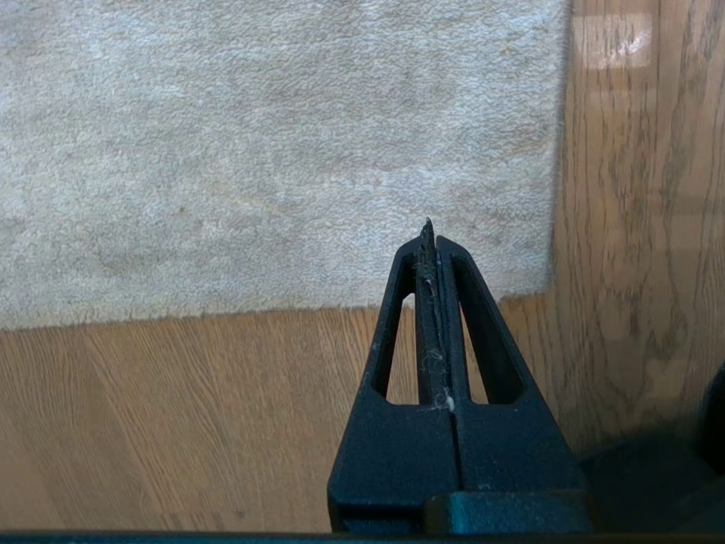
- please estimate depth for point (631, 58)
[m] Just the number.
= 0.388
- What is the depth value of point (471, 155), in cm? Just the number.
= 41.5
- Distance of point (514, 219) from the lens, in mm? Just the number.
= 430
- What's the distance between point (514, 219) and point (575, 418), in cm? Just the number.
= 25.3
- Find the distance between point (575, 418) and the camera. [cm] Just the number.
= 52.9
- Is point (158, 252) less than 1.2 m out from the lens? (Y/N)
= Y
